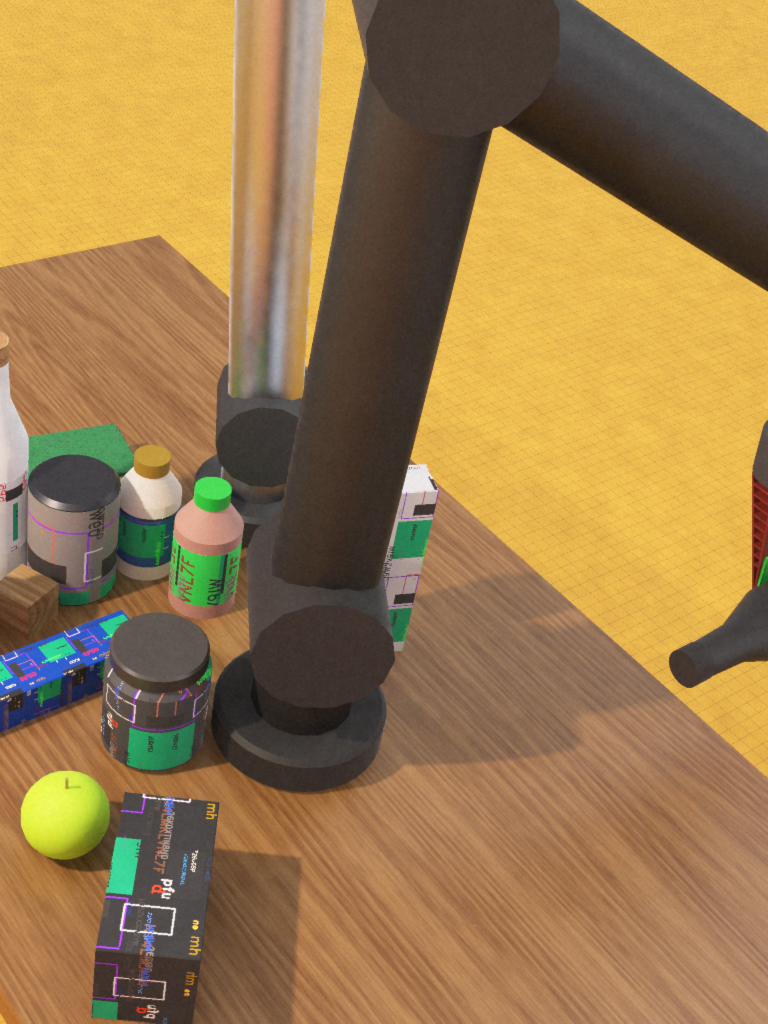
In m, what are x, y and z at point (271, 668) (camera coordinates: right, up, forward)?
(-0.080, -0.111, 1.033)

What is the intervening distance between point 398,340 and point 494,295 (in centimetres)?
242.9

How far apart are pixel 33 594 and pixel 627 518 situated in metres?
1.693

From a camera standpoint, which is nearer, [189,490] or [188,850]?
[188,850]

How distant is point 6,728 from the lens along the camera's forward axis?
1107 mm

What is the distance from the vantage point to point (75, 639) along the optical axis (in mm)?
1146

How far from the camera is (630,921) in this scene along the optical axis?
1061 mm

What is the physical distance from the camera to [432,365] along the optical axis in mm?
936

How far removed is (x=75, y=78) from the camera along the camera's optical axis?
3.830 metres

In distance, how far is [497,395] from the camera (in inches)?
116.38

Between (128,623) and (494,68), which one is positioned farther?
(128,623)

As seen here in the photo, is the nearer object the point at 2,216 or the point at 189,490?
the point at 189,490

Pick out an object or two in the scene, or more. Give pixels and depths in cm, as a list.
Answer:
- bottle (206, 552): 119.1 cm
- jar (156, 691): 104.4 cm

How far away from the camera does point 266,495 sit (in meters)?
1.309

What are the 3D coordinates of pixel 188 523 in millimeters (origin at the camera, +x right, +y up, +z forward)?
(-159, -9, 1189)

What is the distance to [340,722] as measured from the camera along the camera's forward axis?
111.7 centimetres

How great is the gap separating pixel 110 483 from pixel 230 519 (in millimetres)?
101

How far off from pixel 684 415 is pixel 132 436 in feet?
5.946
